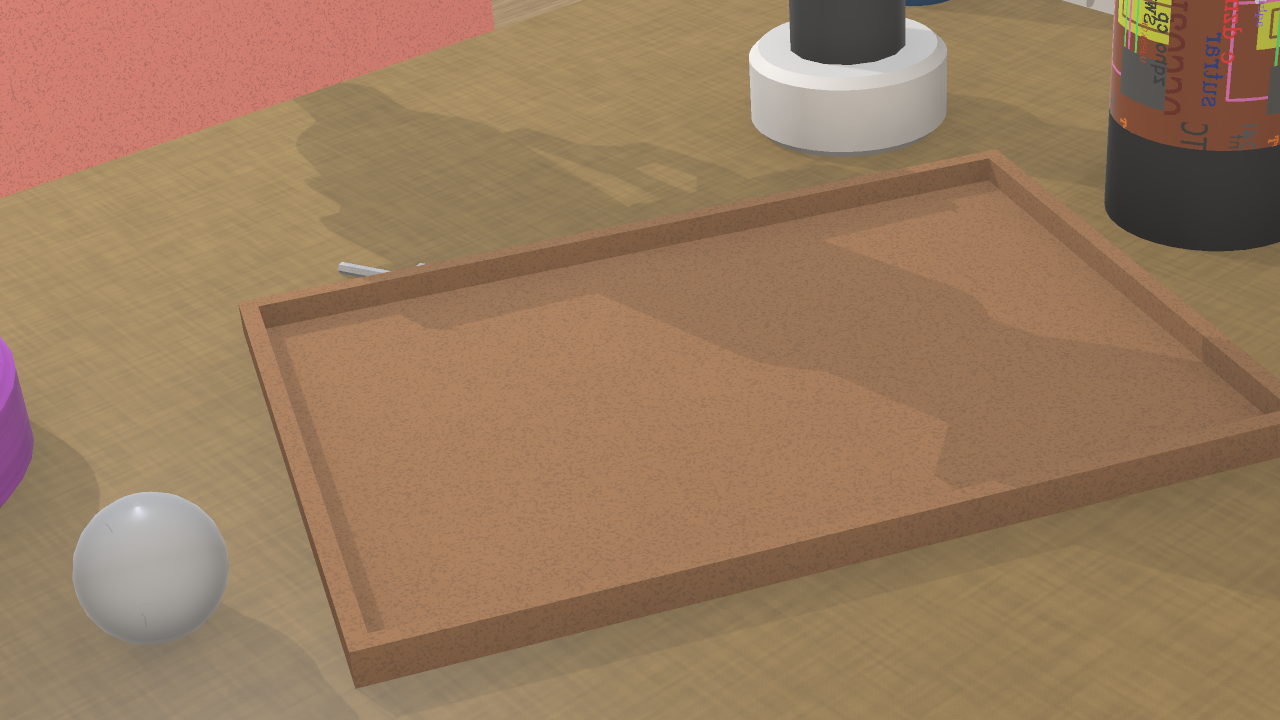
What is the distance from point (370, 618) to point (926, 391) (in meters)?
0.201

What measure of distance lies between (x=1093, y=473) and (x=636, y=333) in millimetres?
179

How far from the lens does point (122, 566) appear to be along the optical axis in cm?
54.3

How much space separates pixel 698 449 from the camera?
24.92 inches

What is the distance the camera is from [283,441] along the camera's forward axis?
63.6 cm

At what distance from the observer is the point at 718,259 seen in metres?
0.746

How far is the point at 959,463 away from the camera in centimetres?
61.6

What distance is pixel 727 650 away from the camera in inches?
21.62

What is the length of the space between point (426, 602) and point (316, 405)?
123mm

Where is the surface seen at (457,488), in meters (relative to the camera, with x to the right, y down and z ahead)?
(-0.057, 0.040, 0.623)

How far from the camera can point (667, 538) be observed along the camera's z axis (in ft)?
1.942

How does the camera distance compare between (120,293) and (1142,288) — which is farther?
(120,293)

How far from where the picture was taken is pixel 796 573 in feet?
1.885

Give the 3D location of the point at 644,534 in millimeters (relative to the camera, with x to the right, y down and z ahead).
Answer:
(1, 52, 594)

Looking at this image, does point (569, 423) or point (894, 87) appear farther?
point (894, 87)

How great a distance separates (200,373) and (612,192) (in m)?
0.193

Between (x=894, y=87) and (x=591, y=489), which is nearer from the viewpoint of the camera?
(x=591, y=489)

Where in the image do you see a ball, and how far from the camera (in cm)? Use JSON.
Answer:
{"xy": [150, 568], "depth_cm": 54.3}
